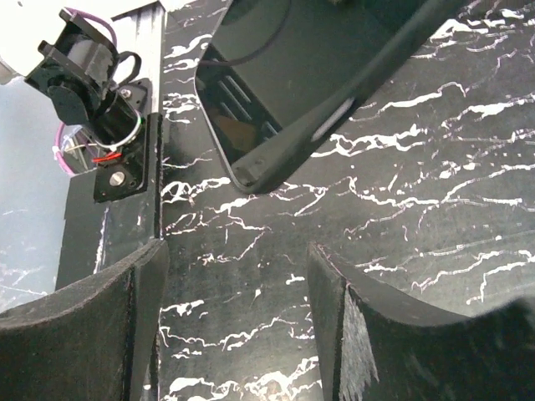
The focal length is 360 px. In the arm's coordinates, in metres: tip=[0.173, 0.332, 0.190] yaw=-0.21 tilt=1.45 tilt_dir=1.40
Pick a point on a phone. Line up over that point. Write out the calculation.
Phone: at (301, 56)
Spot straight below the gripper: (307, 337)
Error right in the picture ≈ 0.041 m
Error up in the picture ≈ 0.038 m
Picture right, in the arm's axes = (cos(yaw), sin(yaw)) = (cos(-0.21), sin(-0.21)) = (0.978, -0.208)
Picture up, in the arm's axes = (-sin(yaw), cos(yaw)) = (0.208, 0.978)
Move = error right · picture right + error up · picture up = 0.041 · (0.978, -0.208) + 0.038 · (0.208, 0.978) = (0.048, 0.029) m
New position = tip + move = (0.173, 0.332) + (0.048, 0.029) = (0.221, 0.361) m
Distance to move = √(0.048² + 0.029²) = 0.056 m
Lined up before the move (within 0.02 m)? 0.056 ≥ 0.02, so no
